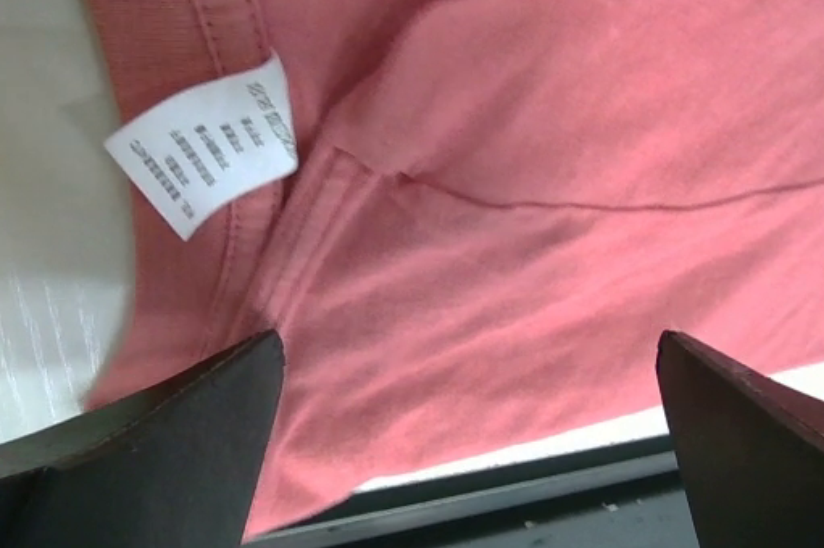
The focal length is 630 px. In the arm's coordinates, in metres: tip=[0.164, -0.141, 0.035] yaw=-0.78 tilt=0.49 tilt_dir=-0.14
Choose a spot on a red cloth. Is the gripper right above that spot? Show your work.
Red cloth: pixel (616, 108)
Spot straight below the gripper: (430, 299)
Error right in the picture ≈ 0.048 m
Error up in the picture ≈ 0.046 m
Picture right, in the arm's axes = (cos(yaw), sin(yaw)) = (cos(-0.78), sin(-0.78)) = (0.711, -0.703)
Picture up, in the arm's axes = (-sin(yaw), cos(yaw)) = (0.703, 0.711)
Move = error right × picture right + error up × picture up = 0.048 × (0.711, -0.703) + 0.046 × (0.703, 0.711) = (0.066, -0.001) m
Target = tip + move = (0.164, -0.141) + (0.066, -0.001) = (0.230, -0.142) m
Length of the move = √(0.066² + (-0.001)²) = 0.066 m
Lined up (within 0.02 m)? 0.066 ≥ 0.02, so no
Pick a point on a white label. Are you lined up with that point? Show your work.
White label: pixel (215, 141)
Spot straight below the gripper: (430, 299)
Error right in the picture ≈ -0.043 m
Error up in the picture ≈ 0.052 m
Picture right, in the arm's axes = (cos(yaw), sin(yaw)) = (cos(-0.78), sin(-0.78)) = (0.711, -0.703)
Picture up, in the arm's axes = (-sin(yaw), cos(yaw)) = (0.703, 0.711)
Move = error right × picture right + error up × picture up = -0.043 × (0.711, -0.703) + 0.052 × (0.703, 0.711) = (0.006, 0.067) m
Target = tip + move = (0.164, -0.141) + (0.006, 0.067) = (0.170, -0.074) m
Length of the move = √(0.006² + 0.067²) = 0.067 m
Lined up (within 0.02 m)? 0.067 ≥ 0.02, so no
